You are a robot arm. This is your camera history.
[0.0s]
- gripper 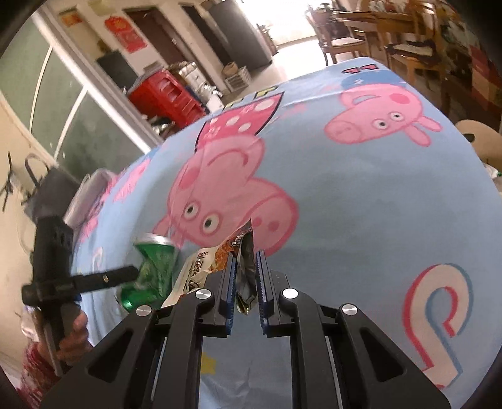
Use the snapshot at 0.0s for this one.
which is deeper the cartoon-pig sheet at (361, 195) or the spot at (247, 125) the spot at (247, 125)
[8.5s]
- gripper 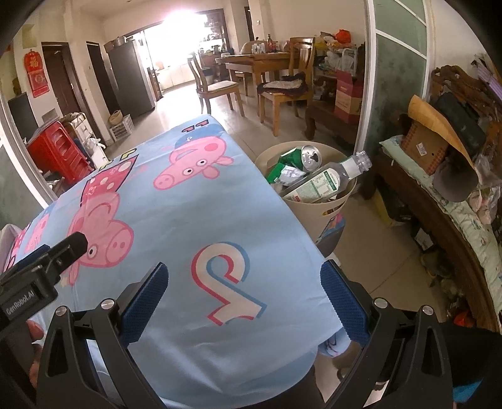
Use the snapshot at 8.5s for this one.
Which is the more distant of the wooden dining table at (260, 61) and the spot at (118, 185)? the wooden dining table at (260, 61)
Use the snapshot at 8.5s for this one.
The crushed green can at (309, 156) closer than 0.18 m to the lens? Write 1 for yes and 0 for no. 0
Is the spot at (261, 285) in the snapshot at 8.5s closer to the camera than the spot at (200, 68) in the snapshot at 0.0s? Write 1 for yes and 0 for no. 1
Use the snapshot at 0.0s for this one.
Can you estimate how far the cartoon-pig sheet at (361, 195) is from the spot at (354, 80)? around 0.253 m
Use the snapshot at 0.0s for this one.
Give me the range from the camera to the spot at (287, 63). around 2.587 m
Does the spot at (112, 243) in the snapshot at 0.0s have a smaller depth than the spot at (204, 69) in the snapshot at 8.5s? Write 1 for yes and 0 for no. 1
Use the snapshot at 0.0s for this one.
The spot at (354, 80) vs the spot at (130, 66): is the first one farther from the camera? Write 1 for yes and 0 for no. 0
